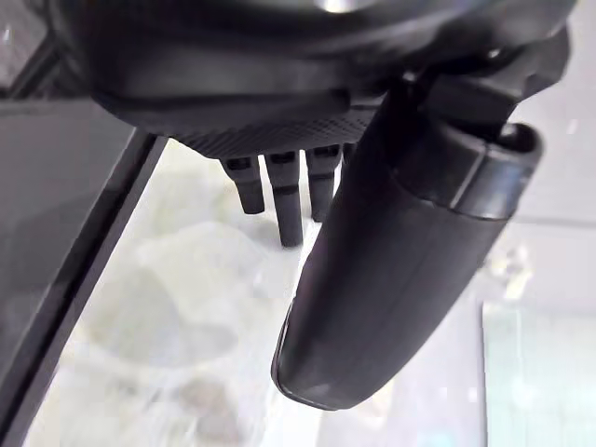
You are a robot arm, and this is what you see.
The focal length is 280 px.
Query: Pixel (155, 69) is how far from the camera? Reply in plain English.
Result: Pixel (155, 69) sits about 4.8 cm away.
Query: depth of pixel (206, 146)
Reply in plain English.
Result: The depth is 8.1 cm.
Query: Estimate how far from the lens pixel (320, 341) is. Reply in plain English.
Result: It's about 7.4 cm away.
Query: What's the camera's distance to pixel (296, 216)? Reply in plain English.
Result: The camera is 18.7 cm from pixel (296, 216).
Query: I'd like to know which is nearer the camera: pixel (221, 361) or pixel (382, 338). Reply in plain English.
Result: That's pixel (382, 338).
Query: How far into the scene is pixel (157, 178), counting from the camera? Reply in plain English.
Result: Pixel (157, 178) sits about 25.4 cm away.
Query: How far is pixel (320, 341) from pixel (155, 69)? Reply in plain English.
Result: Around 6.8 cm.
